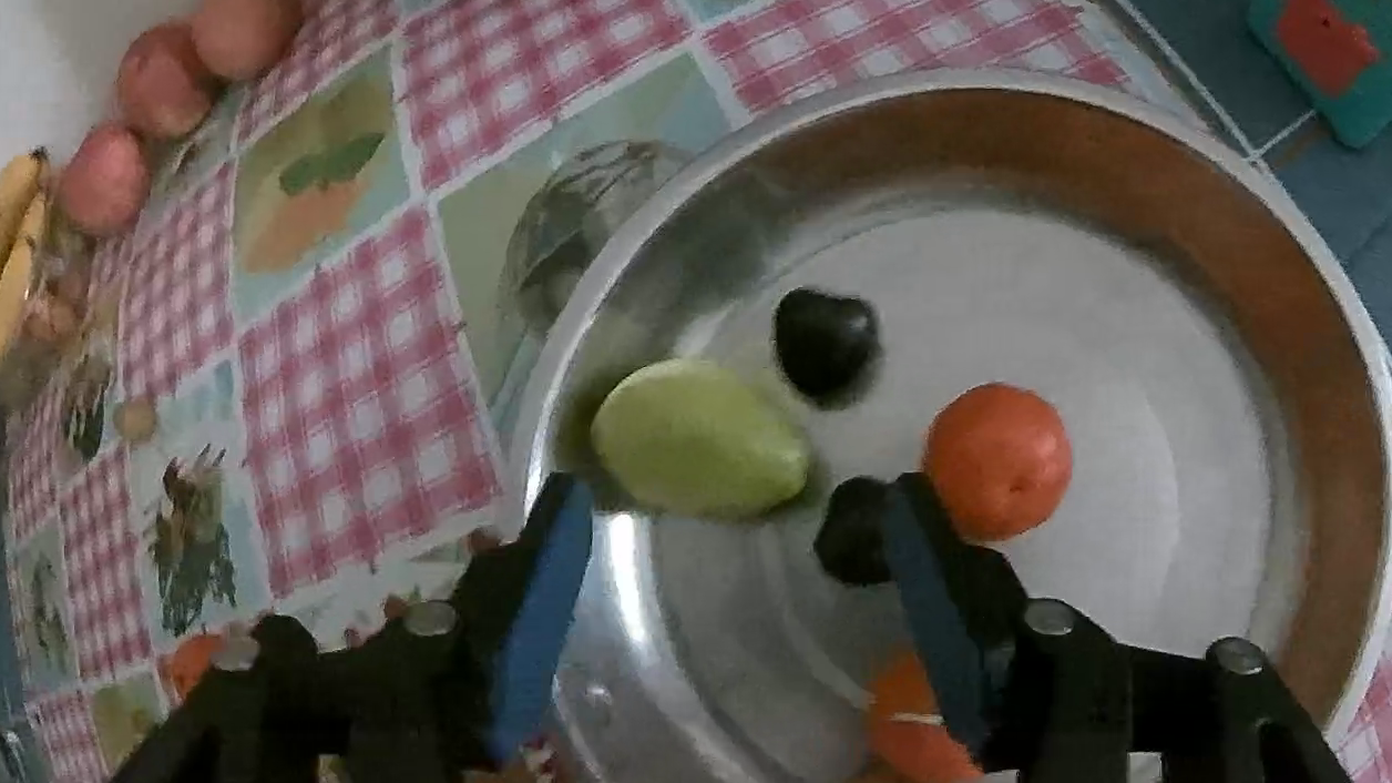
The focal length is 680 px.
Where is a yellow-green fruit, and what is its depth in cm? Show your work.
Pixel: (689, 440)
Endpoints: (617, 385), (773, 506)
Apparent size = √((773 - 617)² + (506 - 385)²) = 197 px
Real size ≈ 4.9 cm
Depth = focal length · real size / apparent size = 680 · 4.9 / 197 = 16.9 cm
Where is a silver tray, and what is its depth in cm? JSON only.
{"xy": [1046, 235], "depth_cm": 18.2}
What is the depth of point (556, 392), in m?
0.173
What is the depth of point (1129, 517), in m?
0.156
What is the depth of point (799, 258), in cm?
19.7
